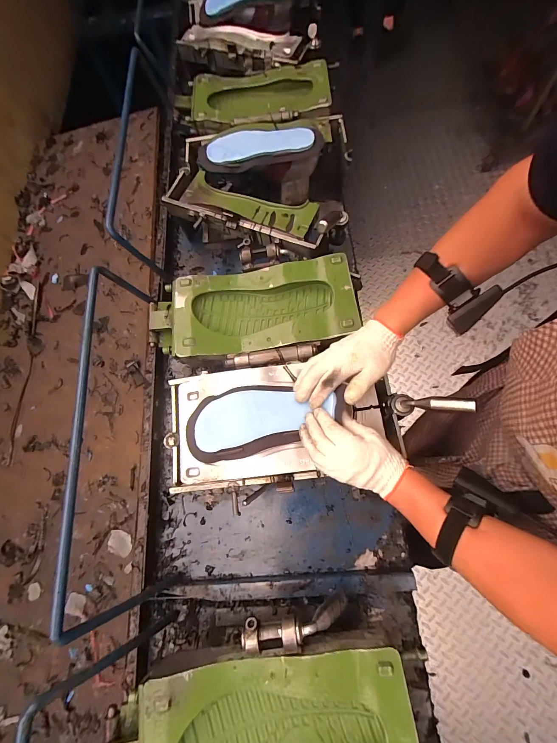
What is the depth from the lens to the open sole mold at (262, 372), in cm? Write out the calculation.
Edge pixels: (163, 444), (390, 410)
Real size across the view ≈ 39.7 cm
Size in pixels = √((390 − 163)² + (444 − 410)²) = 230 px
Focal length ≈ 300 px
Depth = focal length × real size / size in pixels = 300 × 39.7 / 230 = 51.8 cm
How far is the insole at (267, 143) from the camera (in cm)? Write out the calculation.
Edge pixels: (205, 152), (315, 133)
Real size across the view ≈ 24.2 cm
Size in pixels = √((315 − 205)² + (152 − 133)²) = 112 px
Depth = focal length × real size / size in pixels = 300 × 24.2 / 112 = 64.8 cm
